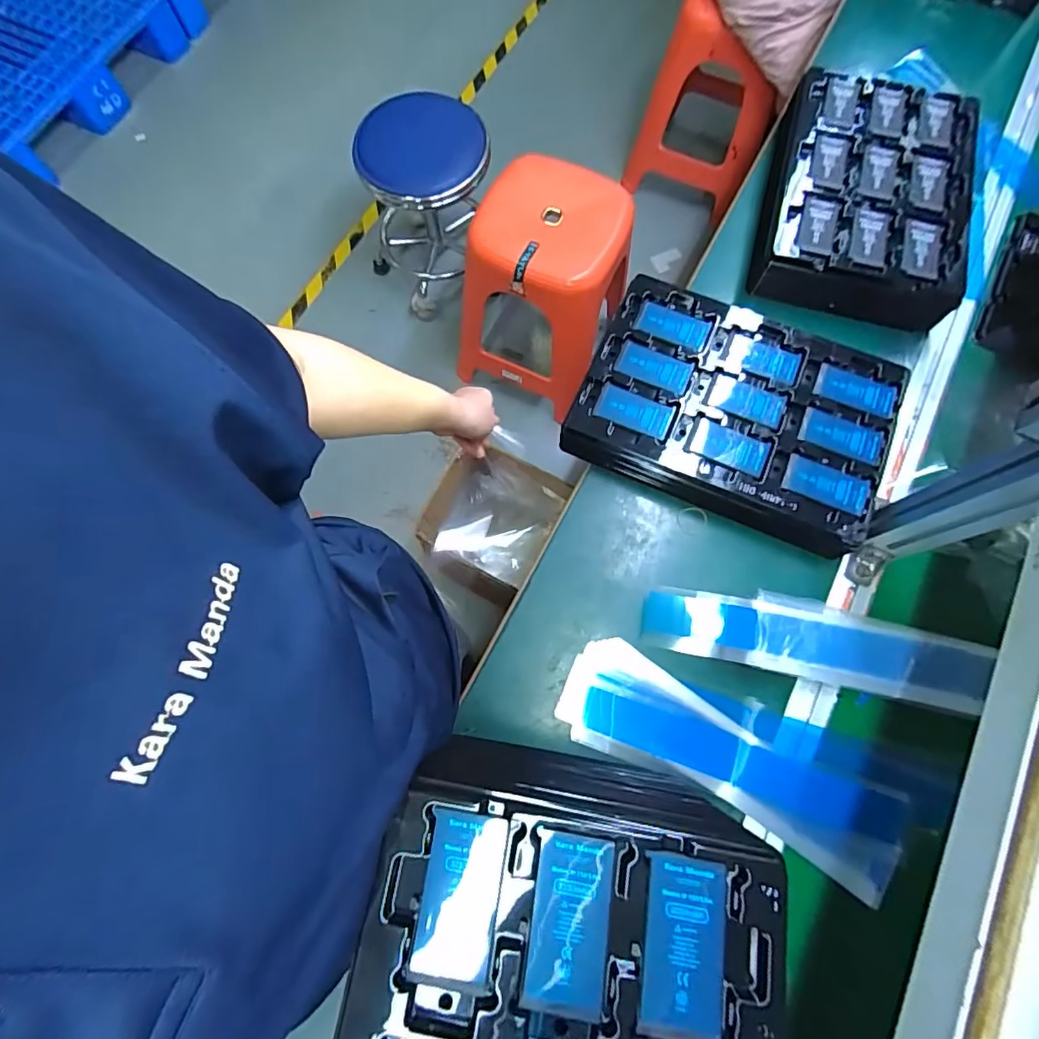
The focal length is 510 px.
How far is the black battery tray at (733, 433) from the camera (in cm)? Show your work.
Edges: (591, 360), (885, 468)
Physical size ≈ 36.0 cm
Size in the image = √((885 - 591)² + (468 - 360)²) = 313 px
Depth = focal length × physical size / size in the image = 510 × 36.0 / 313 = 58.7 cm
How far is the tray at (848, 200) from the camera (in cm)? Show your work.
Edges: (898, 81), (848, 318)
Physical size ≈ 31.8 cm
Size in the image = √((898 - 848)² + (318 - 81)²) = 242 px
Depth = focal length × physical size / size in the image = 510 × 31.8 / 242 = 67.0 cm
